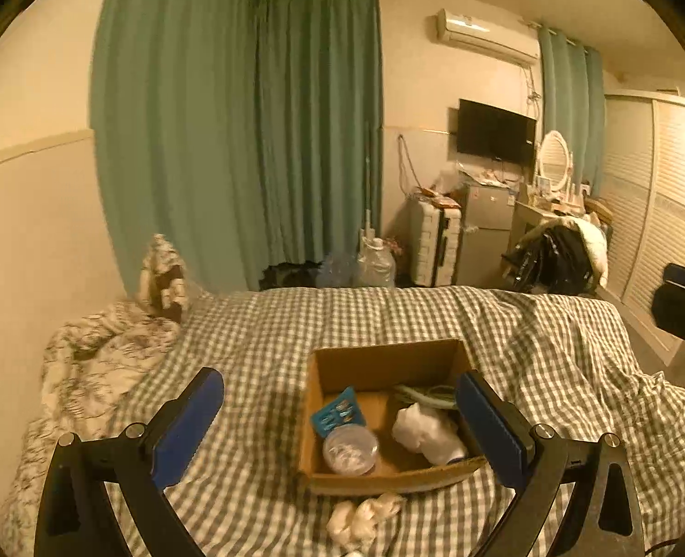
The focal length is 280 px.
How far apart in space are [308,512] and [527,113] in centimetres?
273.5

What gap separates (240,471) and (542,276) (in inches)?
58.89

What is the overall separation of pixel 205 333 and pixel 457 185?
6.352 feet

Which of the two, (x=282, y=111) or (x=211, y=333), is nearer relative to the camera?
(x=211, y=333)

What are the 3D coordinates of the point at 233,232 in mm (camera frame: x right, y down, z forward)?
(-622, -268, 1527)

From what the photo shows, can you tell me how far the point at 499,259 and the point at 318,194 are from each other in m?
1.476

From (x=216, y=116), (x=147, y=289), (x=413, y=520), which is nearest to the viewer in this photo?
(x=413, y=520)

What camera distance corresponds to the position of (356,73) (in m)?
1.725

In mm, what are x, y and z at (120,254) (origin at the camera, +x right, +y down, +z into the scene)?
(-627, -77, 616)

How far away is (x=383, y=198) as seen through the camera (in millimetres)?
2139

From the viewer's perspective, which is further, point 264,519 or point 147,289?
point 147,289

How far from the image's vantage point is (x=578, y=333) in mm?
415

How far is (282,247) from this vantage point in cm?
233.8

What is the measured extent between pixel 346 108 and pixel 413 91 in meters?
0.534

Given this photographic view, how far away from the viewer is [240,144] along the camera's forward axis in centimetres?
159.1

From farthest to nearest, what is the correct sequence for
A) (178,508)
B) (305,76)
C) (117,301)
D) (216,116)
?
1. (305,76)
2. (216,116)
3. (117,301)
4. (178,508)

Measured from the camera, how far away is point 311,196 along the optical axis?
85.10 inches

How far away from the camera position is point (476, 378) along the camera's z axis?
0.096 meters

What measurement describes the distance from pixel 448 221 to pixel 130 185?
1.714 m

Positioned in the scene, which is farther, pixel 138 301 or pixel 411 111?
pixel 411 111

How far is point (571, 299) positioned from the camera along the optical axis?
0.614 metres

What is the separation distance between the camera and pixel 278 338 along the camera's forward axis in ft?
1.775

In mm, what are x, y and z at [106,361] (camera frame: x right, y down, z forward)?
(-406, 138, 343)
